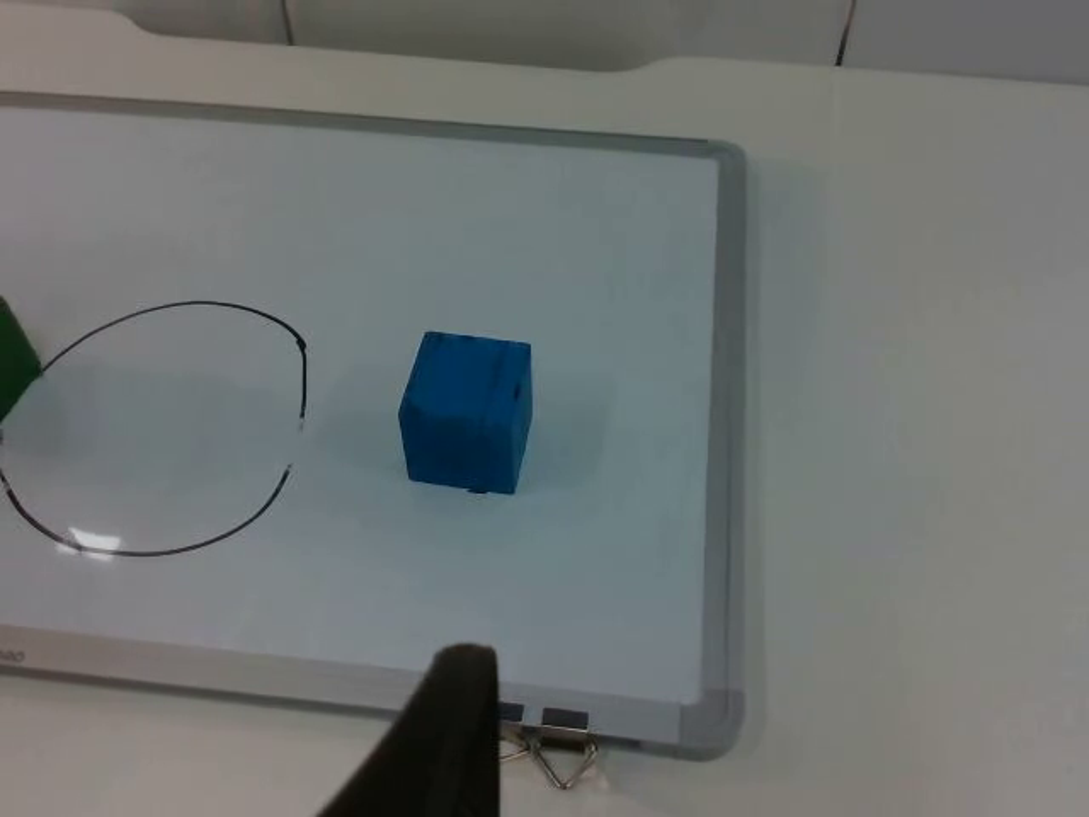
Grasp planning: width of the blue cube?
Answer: 5.8 centimetres.
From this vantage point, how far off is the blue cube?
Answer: 43.3 centimetres.
